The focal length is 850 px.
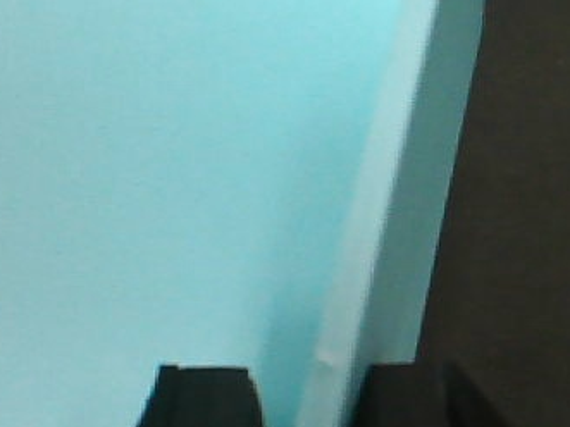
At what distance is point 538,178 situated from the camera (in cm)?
59.3

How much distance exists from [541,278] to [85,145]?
0.41m

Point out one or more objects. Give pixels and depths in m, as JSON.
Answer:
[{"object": "blue bin", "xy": [30, 186], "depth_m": 0.216}]

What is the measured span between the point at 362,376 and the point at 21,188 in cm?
13.1

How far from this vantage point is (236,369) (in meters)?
0.11

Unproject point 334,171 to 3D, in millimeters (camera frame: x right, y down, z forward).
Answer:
(13, -11, 224)

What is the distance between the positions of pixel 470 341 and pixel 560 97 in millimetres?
208

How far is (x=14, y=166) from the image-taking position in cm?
21.7

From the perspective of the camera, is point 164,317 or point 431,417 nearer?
point 431,417

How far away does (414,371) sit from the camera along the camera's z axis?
0.11 m

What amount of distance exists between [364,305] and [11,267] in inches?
5.00

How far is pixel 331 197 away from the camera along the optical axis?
0.22 metres

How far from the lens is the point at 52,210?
0.706ft

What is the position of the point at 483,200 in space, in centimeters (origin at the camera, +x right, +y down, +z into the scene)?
(13.7, -0.9, 58.7)

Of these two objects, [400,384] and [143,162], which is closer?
[400,384]

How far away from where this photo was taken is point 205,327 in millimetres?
222

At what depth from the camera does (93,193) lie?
8.49 inches

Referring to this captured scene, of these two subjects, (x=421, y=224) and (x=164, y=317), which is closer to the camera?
(x=421, y=224)
